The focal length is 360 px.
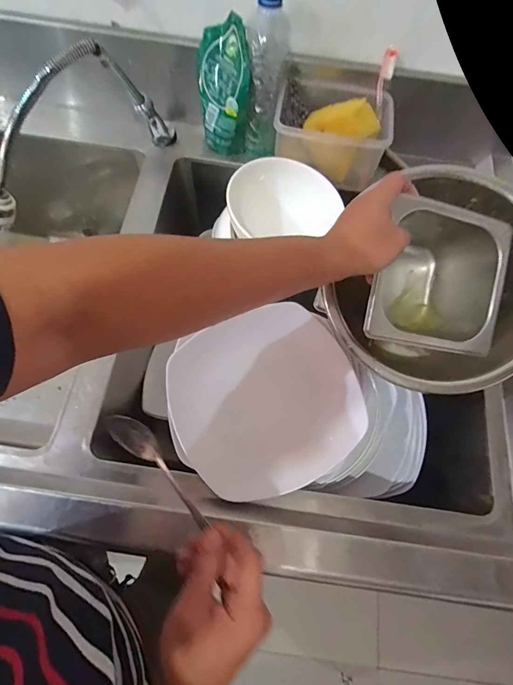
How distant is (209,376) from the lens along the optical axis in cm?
50.1

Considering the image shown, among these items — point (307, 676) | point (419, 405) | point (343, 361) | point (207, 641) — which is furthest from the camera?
point (307, 676)

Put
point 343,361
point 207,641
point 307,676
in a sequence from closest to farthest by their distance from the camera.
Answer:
point 207,641 < point 343,361 < point 307,676

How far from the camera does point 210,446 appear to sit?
0.468 metres

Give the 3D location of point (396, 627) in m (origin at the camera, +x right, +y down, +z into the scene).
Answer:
(0.518, 1.051, 1.345)

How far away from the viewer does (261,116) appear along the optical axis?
568 mm

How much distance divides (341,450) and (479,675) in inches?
52.47

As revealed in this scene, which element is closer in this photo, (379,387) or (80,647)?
(80,647)

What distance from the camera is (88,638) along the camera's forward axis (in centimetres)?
28.7

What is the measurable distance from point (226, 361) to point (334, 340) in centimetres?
15.1

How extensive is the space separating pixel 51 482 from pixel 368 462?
398mm

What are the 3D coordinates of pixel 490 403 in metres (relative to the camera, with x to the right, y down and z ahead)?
(0.317, 0.083, 0.494)

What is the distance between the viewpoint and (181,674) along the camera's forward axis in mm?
270

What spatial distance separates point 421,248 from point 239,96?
35.3 centimetres

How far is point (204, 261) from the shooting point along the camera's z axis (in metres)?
0.274

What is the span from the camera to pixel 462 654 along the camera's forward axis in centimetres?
121.1

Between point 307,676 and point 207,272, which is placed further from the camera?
point 307,676

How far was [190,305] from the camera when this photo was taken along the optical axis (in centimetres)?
28.9

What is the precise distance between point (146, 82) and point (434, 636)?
1.835m

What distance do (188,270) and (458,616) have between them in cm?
163.7

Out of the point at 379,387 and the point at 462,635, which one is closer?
the point at 379,387

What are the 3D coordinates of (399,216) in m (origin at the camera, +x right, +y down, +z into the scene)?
(0.158, -0.140, 0.404)

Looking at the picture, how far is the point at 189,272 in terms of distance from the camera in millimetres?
270
